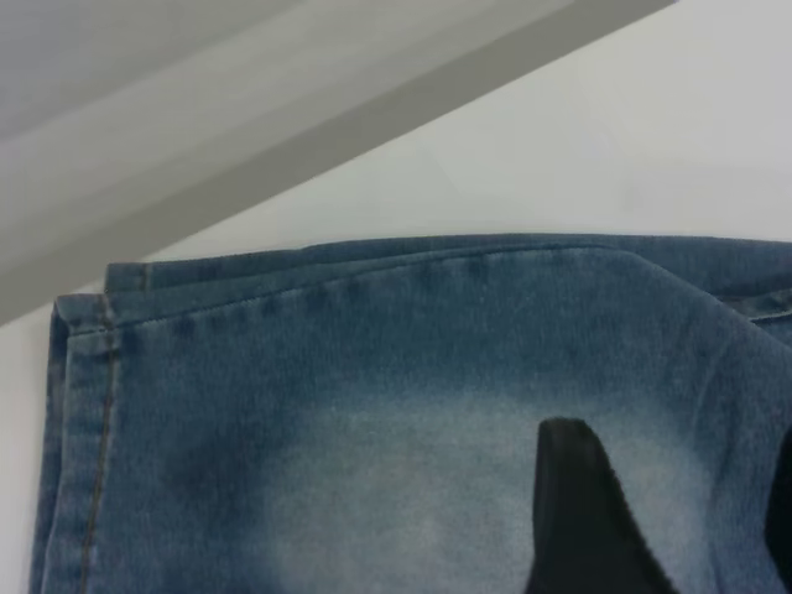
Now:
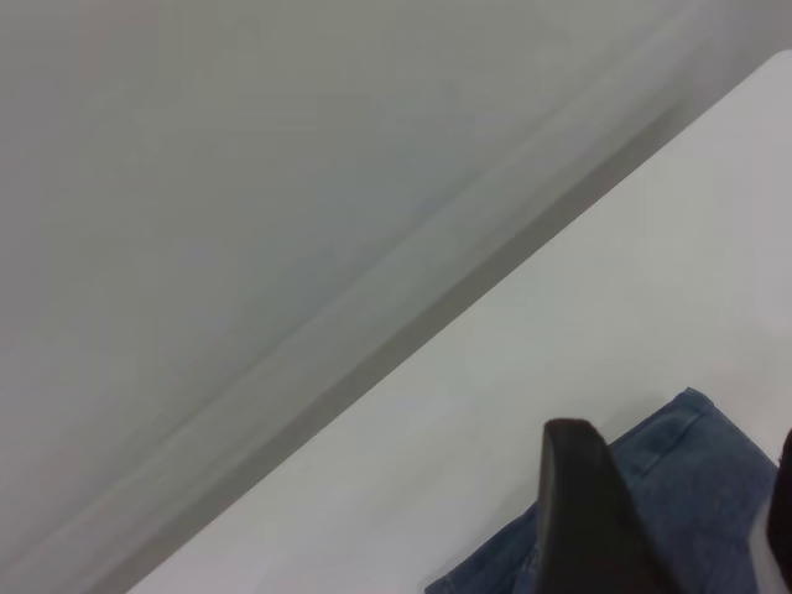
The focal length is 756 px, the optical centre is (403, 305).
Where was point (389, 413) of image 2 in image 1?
[415, 177]
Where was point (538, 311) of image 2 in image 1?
[663, 87]
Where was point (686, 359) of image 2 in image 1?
out of view
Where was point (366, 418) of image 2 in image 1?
[379, 175]
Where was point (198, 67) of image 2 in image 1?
out of view
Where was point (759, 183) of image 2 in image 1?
out of view
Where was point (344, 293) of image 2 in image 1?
out of view
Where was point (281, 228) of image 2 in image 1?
out of view
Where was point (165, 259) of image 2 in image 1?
out of view
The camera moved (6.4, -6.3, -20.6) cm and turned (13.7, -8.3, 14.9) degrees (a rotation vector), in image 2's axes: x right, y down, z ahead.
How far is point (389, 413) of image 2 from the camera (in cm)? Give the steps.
In image 1: (415, 177)
Lens distortion: small
Without the rotation = (415, 177) rotated by (-13.7, 8.3, -14.9) degrees = (514, 344)
Shift in x = 514 - 389 = 125 px
Pixels from centre = 514 - 403 = 111 px
Depth = (focal length * move right - pixels from centre * move ahead) / shift = (756 * 6.4 - 111 * (-20.6)) / 125 = (4838.4 - (-2286.6)) / 125 = 7125 / 125 = 57.0 cm
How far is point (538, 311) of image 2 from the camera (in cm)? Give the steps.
In image 1: (663, 87)
Lens distortion: small
Without the rotation = (663, 87) rotated by (-13.7, 8.3, -14.9) degrees = (731, 192)
Shift in x = 731 - 538 = 193 px
Pixels from centre = 731 - 403 = 328 px
Depth = (focal length * move right - pixels from centre * move ahead) / shift = (756 * 6.4 - 328 * (-20.6)) / 193 = (4838.4 - (-6756.8)) / 193 = 11595.2 / 193 = 60.1 cm
